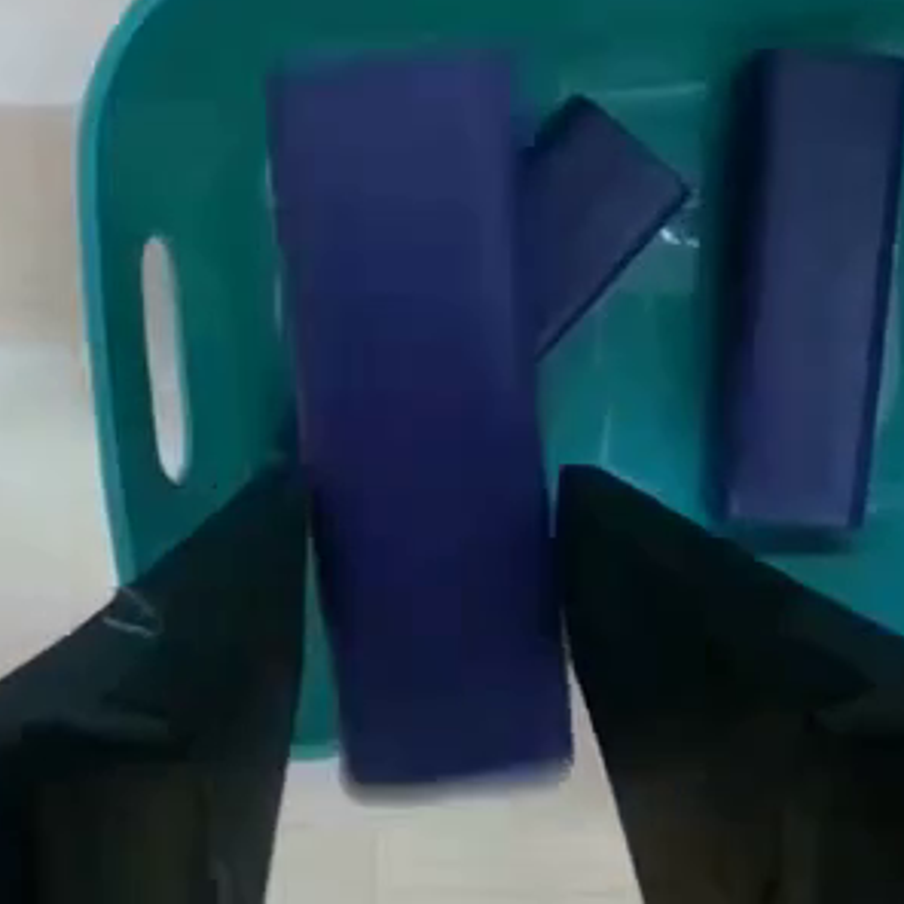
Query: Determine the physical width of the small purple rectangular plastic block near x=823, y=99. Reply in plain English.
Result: About 2.5 centimetres.
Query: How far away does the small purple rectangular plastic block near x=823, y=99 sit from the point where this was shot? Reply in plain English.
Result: Close to 15.9 centimetres.
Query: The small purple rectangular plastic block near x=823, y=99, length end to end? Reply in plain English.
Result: That's around 7.7 centimetres.
